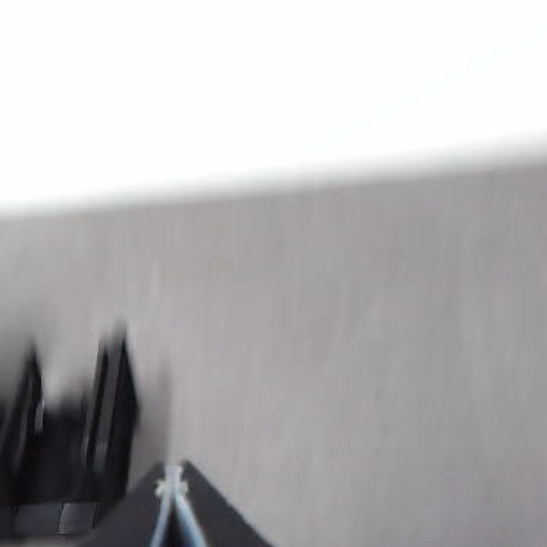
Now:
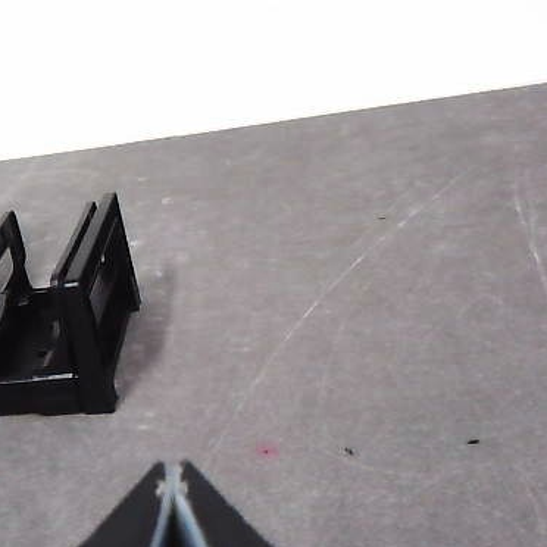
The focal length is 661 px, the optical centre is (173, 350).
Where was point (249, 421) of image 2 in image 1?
out of view
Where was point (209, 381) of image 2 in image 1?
hidden
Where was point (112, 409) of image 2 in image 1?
hidden
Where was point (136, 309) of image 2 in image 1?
[138, 418]
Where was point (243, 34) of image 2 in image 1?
[223, 105]
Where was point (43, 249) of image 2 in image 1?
[46, 334]
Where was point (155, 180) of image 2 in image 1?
[143, 252]
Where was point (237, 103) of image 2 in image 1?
[216, 164]
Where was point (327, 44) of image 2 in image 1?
[301, 117]
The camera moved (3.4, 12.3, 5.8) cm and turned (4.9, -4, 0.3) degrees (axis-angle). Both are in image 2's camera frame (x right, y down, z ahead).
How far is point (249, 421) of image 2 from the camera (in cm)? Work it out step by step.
Same point in image 1: out of view, so can't triangulate
Estimated depth ≈ 32.8 cm
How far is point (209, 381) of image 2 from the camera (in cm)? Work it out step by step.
Same point in image 1: hidden, so can't triangulate
Estimated depth ≈ 36.0 cm
